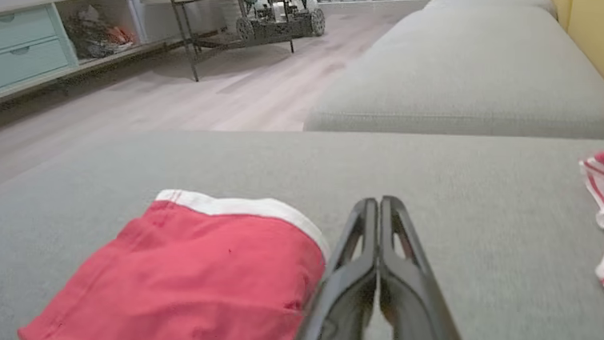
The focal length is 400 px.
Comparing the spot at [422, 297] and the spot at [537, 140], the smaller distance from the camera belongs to the spot at [422, 297].
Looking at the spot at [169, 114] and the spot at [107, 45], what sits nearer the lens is the spot at [169, 114].
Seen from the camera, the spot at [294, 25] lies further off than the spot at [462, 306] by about 2.88 metres.
